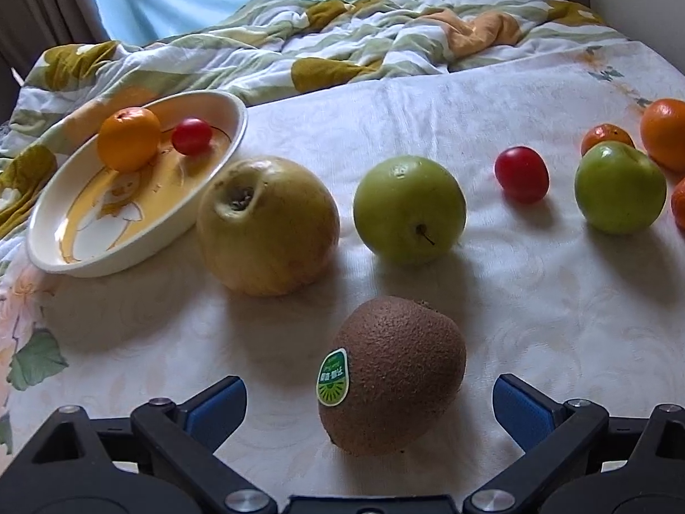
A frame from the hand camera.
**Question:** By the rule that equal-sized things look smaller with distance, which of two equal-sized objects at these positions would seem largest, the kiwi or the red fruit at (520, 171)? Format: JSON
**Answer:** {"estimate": "the kiwi"}

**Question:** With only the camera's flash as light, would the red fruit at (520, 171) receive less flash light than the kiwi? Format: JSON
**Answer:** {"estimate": "yes"}

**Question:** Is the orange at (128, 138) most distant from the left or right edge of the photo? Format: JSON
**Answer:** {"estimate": "right"}

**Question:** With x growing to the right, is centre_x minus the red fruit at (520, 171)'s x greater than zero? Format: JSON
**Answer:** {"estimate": "no"}

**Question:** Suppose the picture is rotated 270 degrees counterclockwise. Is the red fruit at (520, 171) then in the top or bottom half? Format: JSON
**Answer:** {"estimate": "bottom"}

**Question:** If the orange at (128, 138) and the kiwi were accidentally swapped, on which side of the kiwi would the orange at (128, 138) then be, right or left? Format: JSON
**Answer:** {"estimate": "right"}

